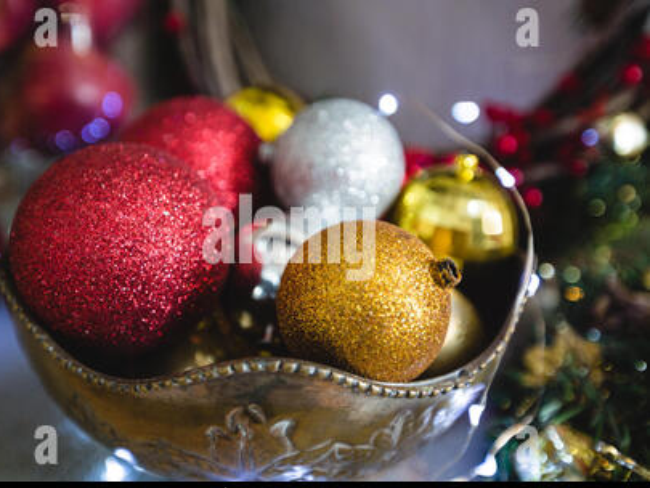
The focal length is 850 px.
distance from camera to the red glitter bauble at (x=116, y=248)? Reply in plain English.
The camera is separated from the red glitter bauble at (x=116, y=248) by 31.3 cm.

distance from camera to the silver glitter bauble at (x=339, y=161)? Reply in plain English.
The camera is separated from the silver glitter bauble at (x=339, y=161) by 36.1 cm.

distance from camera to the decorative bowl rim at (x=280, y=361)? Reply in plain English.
The camera is separated from the decorative bowl rim at (x=280, y=361) by 27.8 cm.

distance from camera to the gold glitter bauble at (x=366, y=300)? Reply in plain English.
The camera is separated from the gold glitter bauble at (x=366, y=300) by 30.5 cm.

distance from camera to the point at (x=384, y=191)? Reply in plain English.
The camera is separated from the point at (x=384, y=191) by 37.0 cm.

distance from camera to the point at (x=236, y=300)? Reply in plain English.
The camera is separated from the point at (x=236, y=300) by 35.8 cm.

